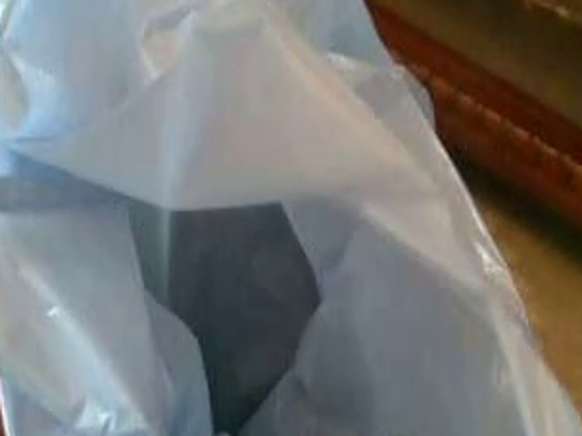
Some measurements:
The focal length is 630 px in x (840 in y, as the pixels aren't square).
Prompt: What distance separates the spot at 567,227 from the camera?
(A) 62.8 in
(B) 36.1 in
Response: B

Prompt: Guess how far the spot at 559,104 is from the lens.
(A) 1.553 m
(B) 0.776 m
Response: B

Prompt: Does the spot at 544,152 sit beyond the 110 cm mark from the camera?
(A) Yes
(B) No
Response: B

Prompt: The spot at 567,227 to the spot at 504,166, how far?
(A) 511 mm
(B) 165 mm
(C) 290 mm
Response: B

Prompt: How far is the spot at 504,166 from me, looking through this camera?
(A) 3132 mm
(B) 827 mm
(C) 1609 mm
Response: B

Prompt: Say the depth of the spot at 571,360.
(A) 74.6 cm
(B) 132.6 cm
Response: A

